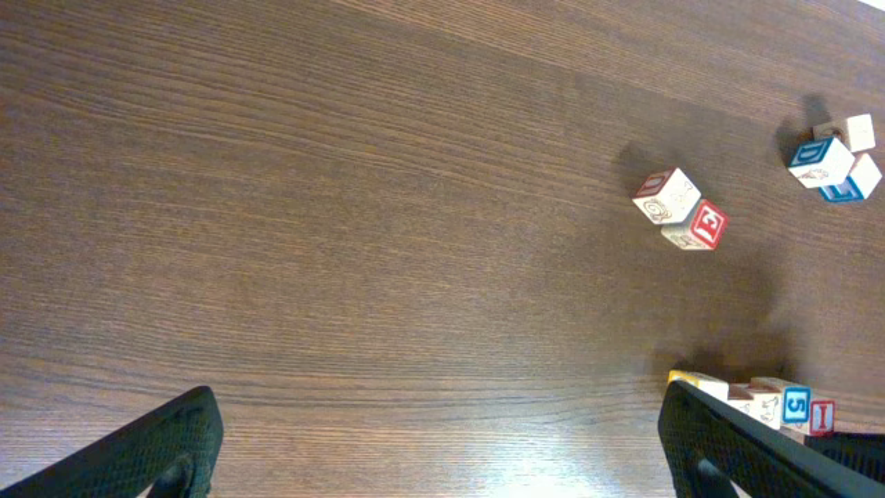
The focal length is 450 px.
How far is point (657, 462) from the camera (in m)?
0.369
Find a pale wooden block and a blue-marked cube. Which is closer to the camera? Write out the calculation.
Pale wooden block: at (668, 194), depth ≈ 33.7 cm
Blue-marked cube: at (822, 163), depth ≈ 38.5 cm
Comparison: 33.7 < 38.5
Closer: pale wooden block
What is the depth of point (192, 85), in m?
0.273
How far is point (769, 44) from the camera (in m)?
0.408
